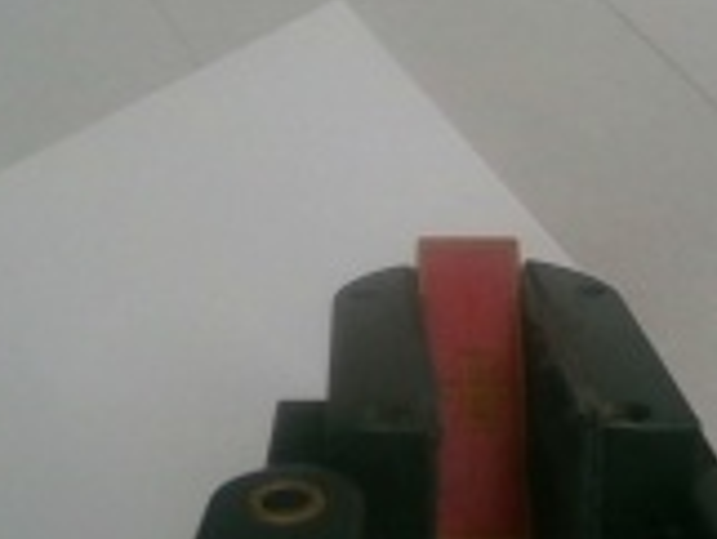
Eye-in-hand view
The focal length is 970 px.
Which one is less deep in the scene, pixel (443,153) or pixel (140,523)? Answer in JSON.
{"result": "pixel (140,523)"}

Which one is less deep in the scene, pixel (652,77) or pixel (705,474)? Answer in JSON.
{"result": "pixel (705,474)"}

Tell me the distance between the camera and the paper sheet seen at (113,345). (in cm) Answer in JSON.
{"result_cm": 20.1}

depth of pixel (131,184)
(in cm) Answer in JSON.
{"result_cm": 22.1}

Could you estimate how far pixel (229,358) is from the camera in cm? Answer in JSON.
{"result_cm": 19.6}

